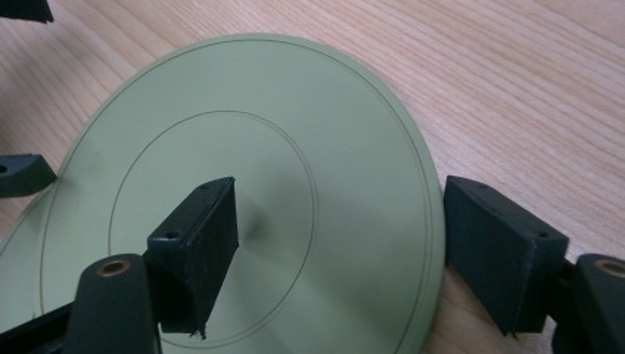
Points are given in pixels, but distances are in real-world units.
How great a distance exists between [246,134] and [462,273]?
3.21 inches

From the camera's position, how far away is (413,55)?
4.88 inches

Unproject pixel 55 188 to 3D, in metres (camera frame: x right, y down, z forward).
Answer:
(-0.110, 0.005, 0.136)

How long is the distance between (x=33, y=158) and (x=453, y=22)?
0.553ft

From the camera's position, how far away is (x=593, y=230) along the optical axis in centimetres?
9.4

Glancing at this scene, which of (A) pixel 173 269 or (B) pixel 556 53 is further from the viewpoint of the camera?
(B) pixel 556 53

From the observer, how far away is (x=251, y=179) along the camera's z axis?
99mm

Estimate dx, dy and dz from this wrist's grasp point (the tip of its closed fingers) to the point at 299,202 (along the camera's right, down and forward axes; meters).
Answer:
(-0.012, 0.001, -0.020)

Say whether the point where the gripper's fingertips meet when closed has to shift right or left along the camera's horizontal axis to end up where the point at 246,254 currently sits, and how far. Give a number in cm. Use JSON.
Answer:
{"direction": "left", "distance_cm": 2.8}

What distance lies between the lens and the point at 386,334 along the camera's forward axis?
0.079 meters

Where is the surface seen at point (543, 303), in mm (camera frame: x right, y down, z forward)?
(46, 25, 64)

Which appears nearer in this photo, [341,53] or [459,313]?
[459,313]

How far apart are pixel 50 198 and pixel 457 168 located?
16.4 centimetres

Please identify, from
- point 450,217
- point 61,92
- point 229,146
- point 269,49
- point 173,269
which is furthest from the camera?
point 61,92

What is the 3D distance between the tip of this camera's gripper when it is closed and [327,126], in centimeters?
2.5

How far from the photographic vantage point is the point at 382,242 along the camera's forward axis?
8.5 centimetres

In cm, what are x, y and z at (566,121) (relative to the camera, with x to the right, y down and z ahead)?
(8.3, -1.8, 10.3)

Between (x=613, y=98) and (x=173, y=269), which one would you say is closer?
(x=173, y=269)

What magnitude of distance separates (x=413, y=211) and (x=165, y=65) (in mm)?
120

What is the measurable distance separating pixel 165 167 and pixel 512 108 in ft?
0.396

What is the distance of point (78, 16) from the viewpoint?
0.189 metres

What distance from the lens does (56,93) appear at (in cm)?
17.8

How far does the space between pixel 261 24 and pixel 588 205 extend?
144mm

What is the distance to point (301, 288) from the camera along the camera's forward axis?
0.284 ft

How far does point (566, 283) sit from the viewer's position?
60 mm

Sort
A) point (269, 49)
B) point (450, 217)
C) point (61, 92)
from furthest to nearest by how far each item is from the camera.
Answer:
point (61, 92)
point (269, 49)
point (450, 217)

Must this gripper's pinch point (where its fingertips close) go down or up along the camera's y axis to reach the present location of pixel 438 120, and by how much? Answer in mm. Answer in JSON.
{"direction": "up", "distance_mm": 27}
